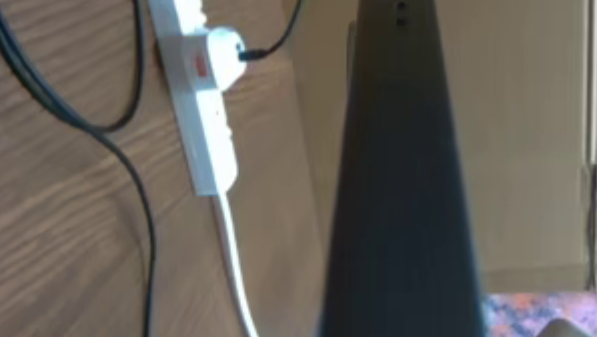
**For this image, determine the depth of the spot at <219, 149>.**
Close to 63.5 centimeters.

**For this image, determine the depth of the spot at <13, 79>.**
Close to 41.5 centimeters.

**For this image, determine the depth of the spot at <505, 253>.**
Close to 101.2 centimeters.

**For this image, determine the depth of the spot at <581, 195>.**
Close to 95.0 centimeters.

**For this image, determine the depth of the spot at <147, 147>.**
Close to 55.9 centimeters.

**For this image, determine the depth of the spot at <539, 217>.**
Close to 97.8 centimeters.

